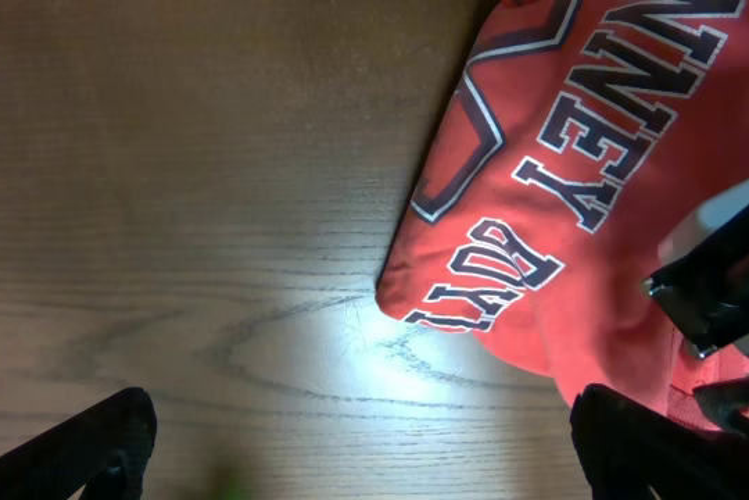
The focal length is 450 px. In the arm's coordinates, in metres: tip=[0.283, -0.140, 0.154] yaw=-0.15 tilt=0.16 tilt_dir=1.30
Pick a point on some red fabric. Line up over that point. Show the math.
Red fabric: at (699, 160)
Where the gripper would land: (358, 224)
Error right in the picture ≈ 0.149 m
Error up in the picture ≈ 0.042 m
Picture right, in the arm's axes = (cos(yaw), sin(yaw)) = (cos(-0.15), sin(-0.15)) = (0.989, -0.149)
Picture up, in the arm's axes = (-sin(yaw), cos(yaw)) = (0.149, 0.989)
Move = error right × picture right + error up × picture up = 0.149 × (0.989, -0.149) + 0.042 × (0.149, 0.989) = (0.154, 0.019) m
Goal = tip + move = (0.283, -0.140) + (0.154, 0.019) = (0.437, -0.121) m
Distance to move = √(0.154² + 0.019²) = 0.155 m
Lined up already (within 0.02 m)? 0.155 ≥ 0.02, so no
